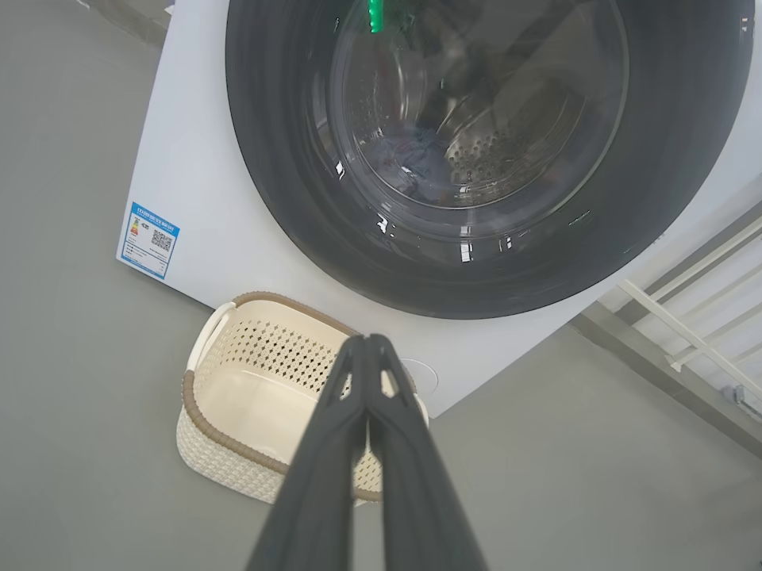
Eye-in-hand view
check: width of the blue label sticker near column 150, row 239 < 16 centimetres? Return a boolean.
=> True
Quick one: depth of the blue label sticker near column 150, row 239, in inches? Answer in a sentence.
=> Measured from the camera, the blue label sticker near column 150, row 239 is 20.7 inches away.
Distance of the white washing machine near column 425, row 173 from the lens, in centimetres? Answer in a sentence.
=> In this image, the depth of the white washing machine near column 425, row 173 is roughly 45.7 centimetres.
